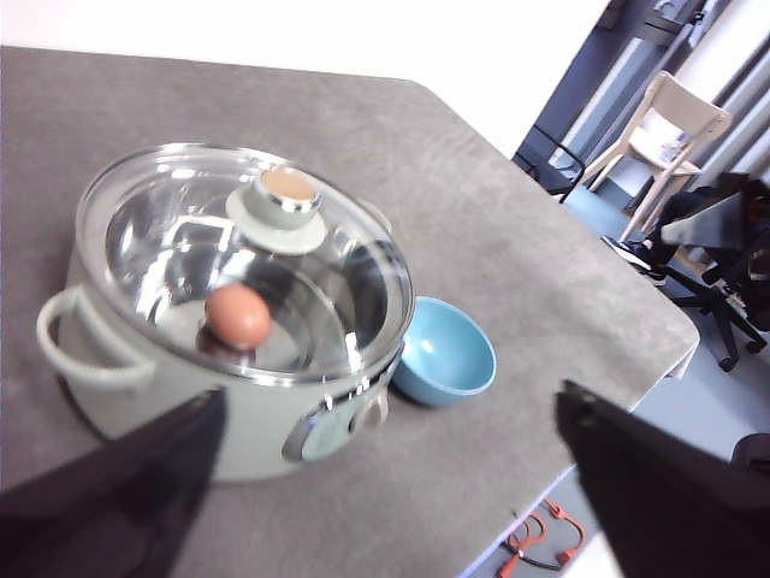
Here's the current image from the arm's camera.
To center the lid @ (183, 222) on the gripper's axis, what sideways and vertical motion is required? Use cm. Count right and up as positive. (-16.8, -3.1)
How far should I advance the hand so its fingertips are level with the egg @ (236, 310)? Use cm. 26.3
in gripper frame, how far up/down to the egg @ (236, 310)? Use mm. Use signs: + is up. -86
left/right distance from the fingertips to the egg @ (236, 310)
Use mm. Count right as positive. -118
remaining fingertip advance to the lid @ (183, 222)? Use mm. 313
